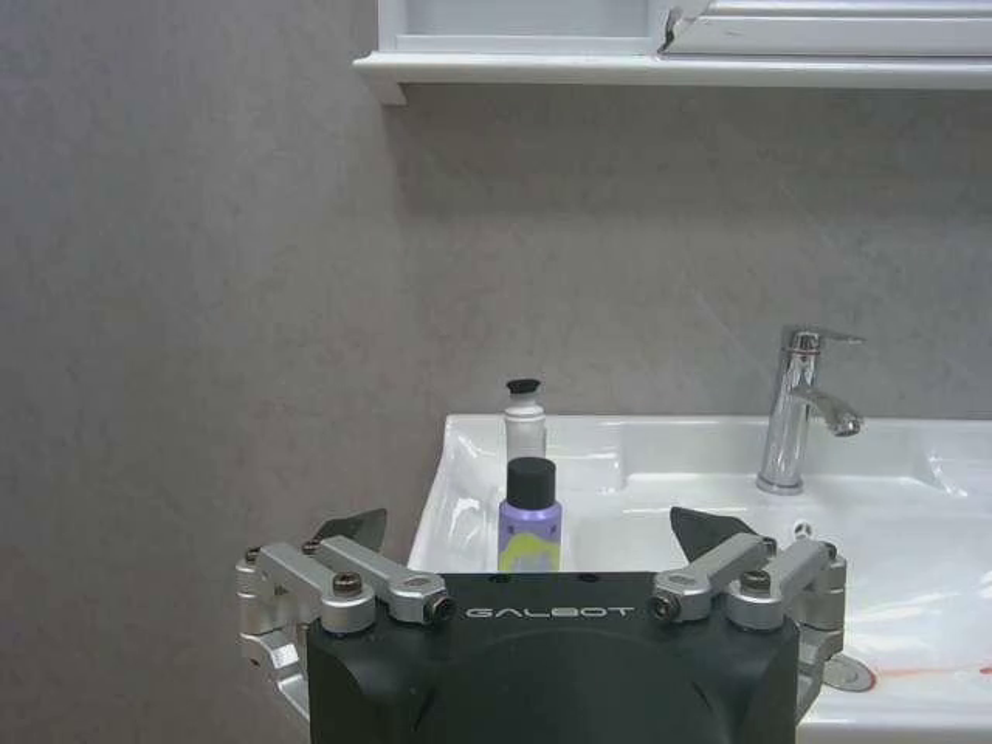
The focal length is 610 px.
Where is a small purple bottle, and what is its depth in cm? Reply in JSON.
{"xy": [529, 512], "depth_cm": 40.9}
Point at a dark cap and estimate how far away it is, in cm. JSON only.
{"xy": [529, 473], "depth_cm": 40.9}
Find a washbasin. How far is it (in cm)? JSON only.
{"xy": [901, 492], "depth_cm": 70.8}
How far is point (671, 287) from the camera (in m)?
0.727
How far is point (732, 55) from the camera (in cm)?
57.6
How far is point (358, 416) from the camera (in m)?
0.763
